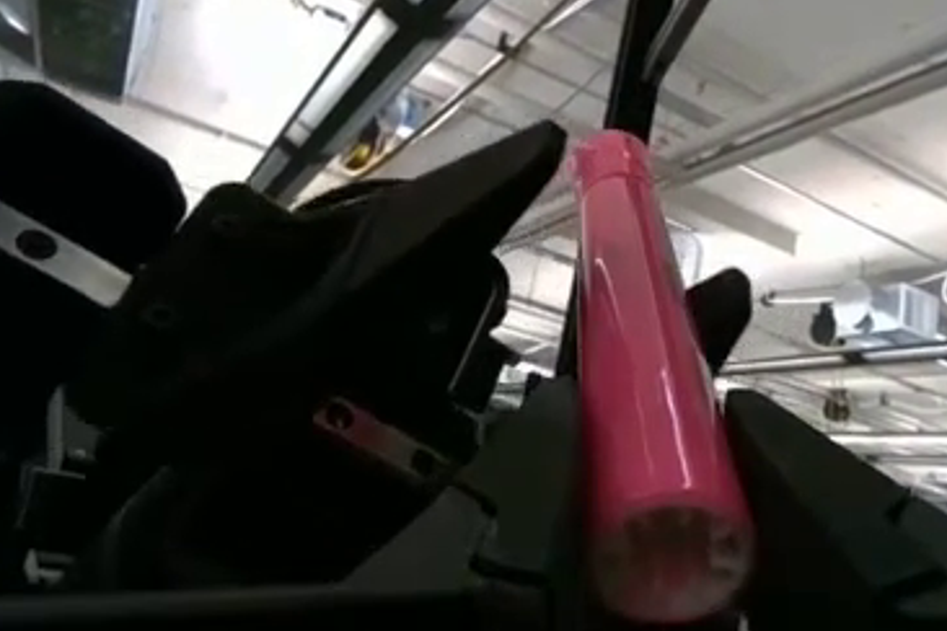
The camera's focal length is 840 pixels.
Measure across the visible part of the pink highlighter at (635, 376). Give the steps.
Real size ≈ 1.6 cm
Edges: (578, 380), (707, 372)
Apparent size = √((707 - 578)² + (380 - 372)²) = 129 px
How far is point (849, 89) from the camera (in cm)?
287.7
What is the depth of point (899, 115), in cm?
324.8
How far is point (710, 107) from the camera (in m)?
3.443
